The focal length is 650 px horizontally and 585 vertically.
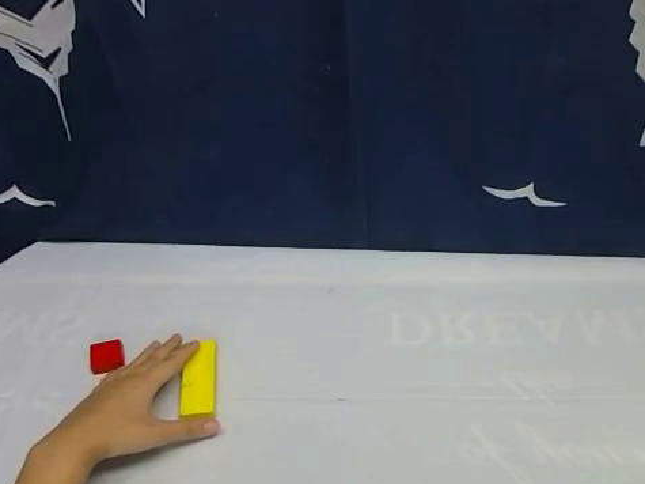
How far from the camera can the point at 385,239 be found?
2.428 feet

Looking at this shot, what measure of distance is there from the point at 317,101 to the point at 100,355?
13.39 inches

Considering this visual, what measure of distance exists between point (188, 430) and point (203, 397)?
0.051 meters

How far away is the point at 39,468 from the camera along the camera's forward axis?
0.470 m

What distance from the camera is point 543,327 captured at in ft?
2.116

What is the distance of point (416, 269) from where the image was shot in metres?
0.737

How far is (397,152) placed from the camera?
638 millimetres

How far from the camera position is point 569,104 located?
58.6 centimetres

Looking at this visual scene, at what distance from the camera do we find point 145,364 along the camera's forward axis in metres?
0.586

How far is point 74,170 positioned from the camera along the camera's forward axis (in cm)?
69.7

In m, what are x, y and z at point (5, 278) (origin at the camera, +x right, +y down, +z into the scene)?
(-0.356, 0.046, 0.740)

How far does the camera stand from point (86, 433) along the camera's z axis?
19.30 inches

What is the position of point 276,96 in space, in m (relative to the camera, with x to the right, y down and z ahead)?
(-0.042, -0.148, 0.603)

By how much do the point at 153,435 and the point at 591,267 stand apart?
50.0 cm

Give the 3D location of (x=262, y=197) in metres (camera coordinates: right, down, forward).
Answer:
(-0.063, -0.053, 0.701)
